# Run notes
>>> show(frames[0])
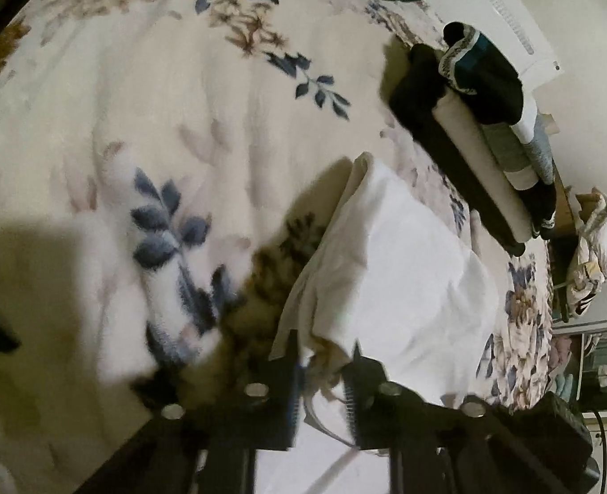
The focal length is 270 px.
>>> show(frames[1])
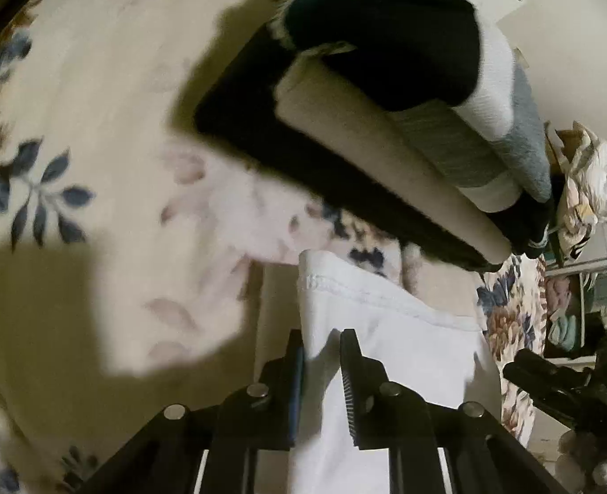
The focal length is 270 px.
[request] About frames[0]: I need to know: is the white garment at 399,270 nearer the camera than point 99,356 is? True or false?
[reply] false
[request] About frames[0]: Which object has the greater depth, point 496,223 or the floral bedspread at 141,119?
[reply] Farther: point 496,223
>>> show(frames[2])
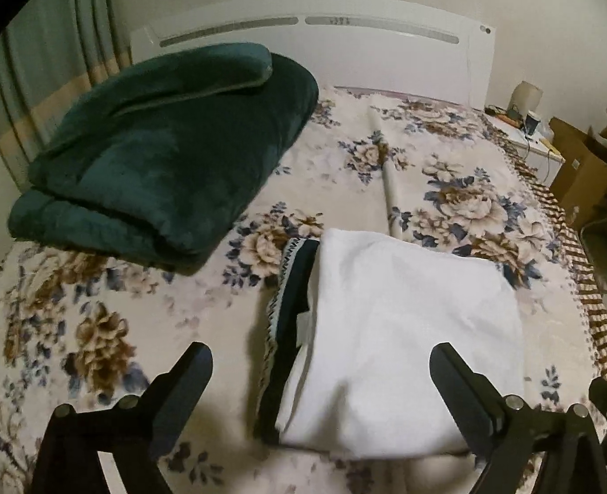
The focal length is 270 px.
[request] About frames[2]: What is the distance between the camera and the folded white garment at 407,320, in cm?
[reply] Maybe 23.1 centimeters.
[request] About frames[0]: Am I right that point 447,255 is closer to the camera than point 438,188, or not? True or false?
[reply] true
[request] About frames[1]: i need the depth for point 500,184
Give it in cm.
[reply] It's roughly 12.9 centimeters from the lens.
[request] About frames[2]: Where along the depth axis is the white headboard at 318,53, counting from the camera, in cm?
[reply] I'd estimate 99.4 centimeters.
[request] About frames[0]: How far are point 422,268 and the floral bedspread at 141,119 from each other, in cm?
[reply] 18.6 centimeters or so.
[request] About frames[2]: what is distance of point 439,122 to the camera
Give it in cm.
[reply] 83.6 centimeters from the camera.
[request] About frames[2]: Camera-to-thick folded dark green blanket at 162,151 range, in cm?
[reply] It's 41.1 centimeters away.
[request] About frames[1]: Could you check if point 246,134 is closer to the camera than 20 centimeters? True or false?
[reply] true
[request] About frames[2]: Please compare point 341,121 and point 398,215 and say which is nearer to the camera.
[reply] Point 398,215, it seems.
